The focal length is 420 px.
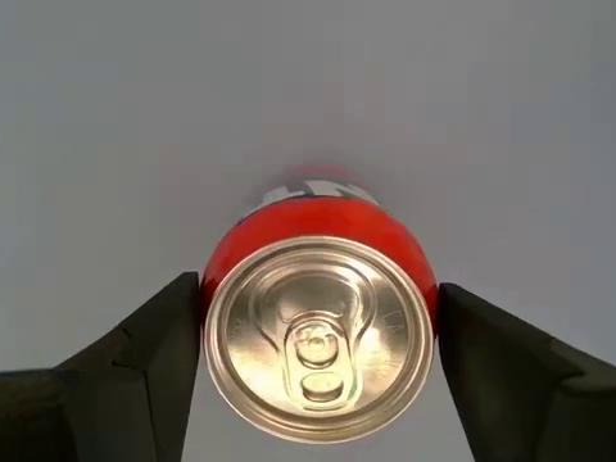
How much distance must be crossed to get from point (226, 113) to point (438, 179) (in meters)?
0.105

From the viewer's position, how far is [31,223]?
0.640 ft

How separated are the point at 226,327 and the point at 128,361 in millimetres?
32

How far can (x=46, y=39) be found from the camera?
0.184 m

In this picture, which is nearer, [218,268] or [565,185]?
[218,268]

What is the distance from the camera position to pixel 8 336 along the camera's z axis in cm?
20.2

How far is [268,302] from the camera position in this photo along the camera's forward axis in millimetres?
92

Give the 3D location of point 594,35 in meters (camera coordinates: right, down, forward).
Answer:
(0.131, -0.090, 0.197)

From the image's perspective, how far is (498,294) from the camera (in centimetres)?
21.2

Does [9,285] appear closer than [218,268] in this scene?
No

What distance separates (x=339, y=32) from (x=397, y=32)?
0.087 feet

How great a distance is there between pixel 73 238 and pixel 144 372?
16.5cm

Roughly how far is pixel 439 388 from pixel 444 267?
0.208ft

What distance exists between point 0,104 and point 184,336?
0.585 ft

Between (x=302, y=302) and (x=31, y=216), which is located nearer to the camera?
(x=302, y=302)

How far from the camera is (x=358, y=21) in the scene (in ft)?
0.627

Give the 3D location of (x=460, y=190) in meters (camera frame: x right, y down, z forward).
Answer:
(0.073, -0.019, 0.204)

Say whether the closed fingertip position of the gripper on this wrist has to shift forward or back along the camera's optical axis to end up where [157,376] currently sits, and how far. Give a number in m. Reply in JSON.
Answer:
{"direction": "back", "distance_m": 0.043}

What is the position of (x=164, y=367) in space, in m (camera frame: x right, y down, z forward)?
(-0.024, 0.023, 0.069)

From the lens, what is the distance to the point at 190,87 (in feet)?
0.626

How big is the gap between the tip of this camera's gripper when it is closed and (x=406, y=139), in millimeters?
117

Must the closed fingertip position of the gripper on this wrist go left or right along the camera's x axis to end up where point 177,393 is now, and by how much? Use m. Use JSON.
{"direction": "left", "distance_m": 0.030}

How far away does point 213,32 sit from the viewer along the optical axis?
0.188m

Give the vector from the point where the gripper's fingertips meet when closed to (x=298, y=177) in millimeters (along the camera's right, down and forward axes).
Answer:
(-10, -44, 90)

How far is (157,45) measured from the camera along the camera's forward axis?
0.187m
